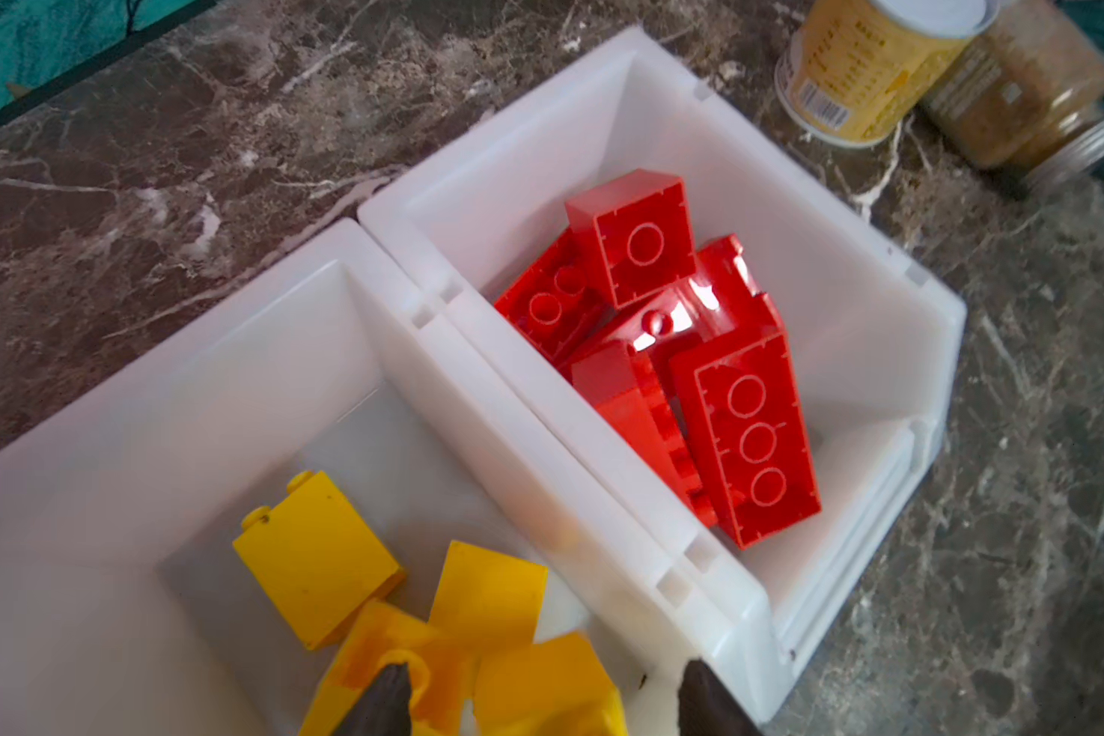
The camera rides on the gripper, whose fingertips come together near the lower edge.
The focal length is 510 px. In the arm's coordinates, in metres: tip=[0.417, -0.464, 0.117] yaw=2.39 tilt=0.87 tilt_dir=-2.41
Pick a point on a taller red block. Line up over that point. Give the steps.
Taller red block: at (736, 386)
Where the gripper would land: (507, 662)
Error right in the image ≈ 0.068 m
Error up in the image ≈ 0.076 m
Image right, in the arm's axes = (cos(yaw), sin(yaw)) = (cos(2.39), sin(2.39)) = (-0.731, 0.683)
Image up, in the arm's axes = (-sin(yaw), cos(yaw)) = (-0.683, -0.731)
Move = error right × image right + error up × image up = 0.068 × (-0.731, 0.683) + 0.076 × (-0.683, -0.731) = (-0.102, -0.009) m
Target = tip + move = (0.417, -0.464) + (-0.102, -0.009) = (0.315, -0.473) m
Length of the move = √((-0.102)² + (-0.009)²) = 0.102 m
Lined up before the move (within 0.02 m)? 0.102 ≥ 0.02, so no
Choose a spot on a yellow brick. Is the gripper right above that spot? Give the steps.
Yellow brick: at (311, 552)
Where the gripper would land: (507, 662)
Error right in the image ≈ -0.060 m
Error up in the image ≈ 0.030 m
Image right, in the arm's axes = (cos(yaw), sin(yaw)) = (cos(2.39), sin(2.39)) = (-0.731, 0.683)
Image up, in the arm's axes = (-sin(yaw), cos(yaw)) = (-0.683, -0.731)
Move = error right × image right + error up × image up = -0.060 × (-0.731, 0.683) + 0.030 × (-0.683, -0.731) = (0.023, -0.063) m
Target = tip + move = (0.417, -0.464) + (0.023, -0.063) = (0.440, -0.527) m
Length of the move = √(0.023² + (-0.063)²) = 0.067 m
Lined up (within 0.02 m)? 0.067 ≥ 0.02, so no
